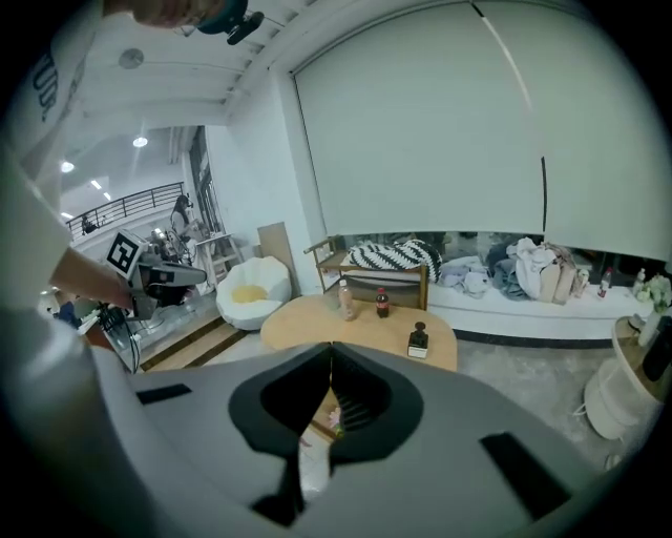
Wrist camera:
What's the z-distance of the table near (368, 326) from the camera? Measure in centimetres. The table near (368, 326) sits 74 centimetres from the camera.
How far does the camera sit from the point at (205, 206)? Measure in centimetres. The picture puts the point at (205, 206) at a depth of 404 centimetres.
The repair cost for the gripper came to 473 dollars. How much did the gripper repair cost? The gripper repair cost 473 dollars.
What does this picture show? A fisheye view past a gripper shows a bright room with a wooden table holding bottles, a white and yellow seat, a wooden chair, and clothes piled on a ledge below large pale blinds.
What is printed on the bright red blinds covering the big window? The blinds aren't red; they are a plain pale grey-green.
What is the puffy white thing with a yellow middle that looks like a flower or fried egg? A cushioned seat
